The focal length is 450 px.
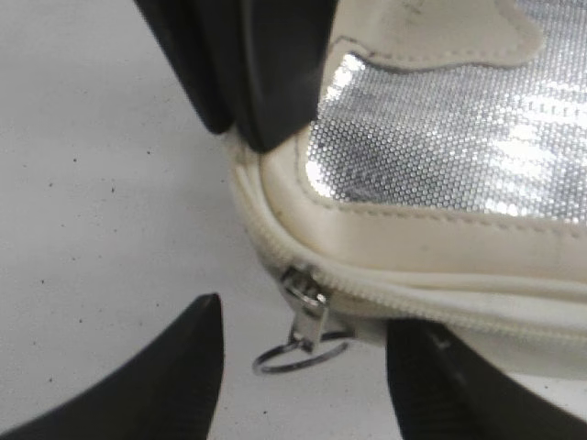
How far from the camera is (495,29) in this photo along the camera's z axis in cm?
11.1

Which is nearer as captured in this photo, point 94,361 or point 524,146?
point 524,146

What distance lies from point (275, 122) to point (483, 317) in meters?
0.058

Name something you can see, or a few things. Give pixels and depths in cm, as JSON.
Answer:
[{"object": "cream zipper track", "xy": [440, 297], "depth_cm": 9.3}]

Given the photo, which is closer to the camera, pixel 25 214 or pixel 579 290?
pixel 579 290

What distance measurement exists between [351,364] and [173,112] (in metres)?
0.171

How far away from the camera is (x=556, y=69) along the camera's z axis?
0.352 feet

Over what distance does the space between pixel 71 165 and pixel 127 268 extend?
0.070 metres

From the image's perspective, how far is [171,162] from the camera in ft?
0.840

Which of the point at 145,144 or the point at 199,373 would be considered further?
the point at 145,144

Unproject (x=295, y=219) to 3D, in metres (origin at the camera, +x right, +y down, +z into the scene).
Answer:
(0.001, 0.003, 0.099)

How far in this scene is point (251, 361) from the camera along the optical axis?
8.77 inches

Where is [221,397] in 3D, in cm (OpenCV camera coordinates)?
(-3.5, 9.3, 21.9)

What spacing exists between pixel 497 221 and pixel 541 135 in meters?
0.024

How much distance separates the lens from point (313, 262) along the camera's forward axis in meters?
0.096

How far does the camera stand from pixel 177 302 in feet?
0.764

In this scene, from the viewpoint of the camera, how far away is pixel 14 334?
232 mm

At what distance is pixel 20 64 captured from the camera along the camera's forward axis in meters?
0.280
